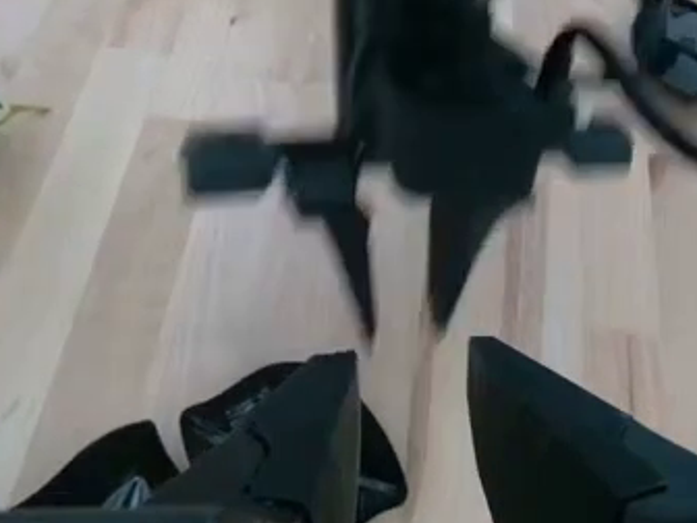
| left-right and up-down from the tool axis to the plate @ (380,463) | right: 1 centimeter, then down: 16 centimeters |
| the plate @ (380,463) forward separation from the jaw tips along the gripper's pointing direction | 18 centimeters |
